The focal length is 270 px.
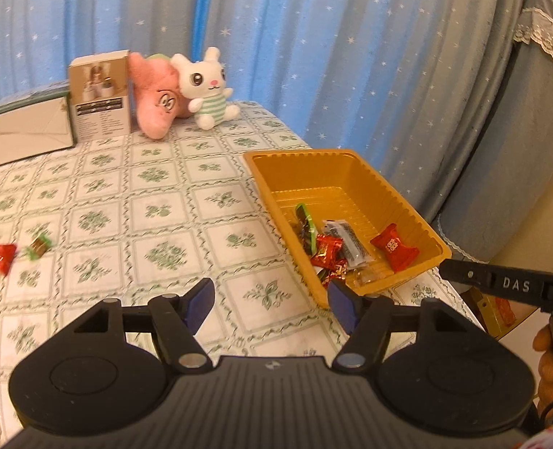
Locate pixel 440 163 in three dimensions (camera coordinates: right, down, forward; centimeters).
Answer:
(75.6, -27.3, 105.9)

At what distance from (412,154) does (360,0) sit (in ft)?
2.27

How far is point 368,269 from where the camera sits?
1.161ft

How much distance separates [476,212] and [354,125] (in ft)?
2.19

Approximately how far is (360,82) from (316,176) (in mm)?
580

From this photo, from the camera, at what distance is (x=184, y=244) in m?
0.34

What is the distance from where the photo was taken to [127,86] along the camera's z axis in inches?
17.91

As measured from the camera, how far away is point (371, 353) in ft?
0.21

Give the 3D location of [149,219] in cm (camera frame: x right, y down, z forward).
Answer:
(-18.1, -0.6, 35.5)

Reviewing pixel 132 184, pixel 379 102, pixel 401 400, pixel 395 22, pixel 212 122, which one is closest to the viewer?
pixel 401 400

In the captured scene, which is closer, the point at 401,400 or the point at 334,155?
the point at 401,400

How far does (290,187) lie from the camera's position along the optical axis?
1.502ft

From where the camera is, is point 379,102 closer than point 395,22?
No

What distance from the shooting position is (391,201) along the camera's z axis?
1.307 feet

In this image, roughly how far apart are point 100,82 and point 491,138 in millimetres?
1337

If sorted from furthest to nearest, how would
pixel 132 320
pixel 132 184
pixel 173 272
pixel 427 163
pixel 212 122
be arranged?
pixel 427 163
pixel 212 122
pixel 132 184
pixel 173 272
pixel 132 320

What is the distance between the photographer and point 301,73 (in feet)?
2.64

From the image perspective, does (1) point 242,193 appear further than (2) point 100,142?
No

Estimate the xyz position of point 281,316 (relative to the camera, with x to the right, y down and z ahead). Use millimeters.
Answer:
(5, 101, 288)

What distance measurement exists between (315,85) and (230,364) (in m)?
0.95

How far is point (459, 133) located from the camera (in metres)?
0.96

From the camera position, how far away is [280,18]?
658 millimetres

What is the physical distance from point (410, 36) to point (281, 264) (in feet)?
3.17
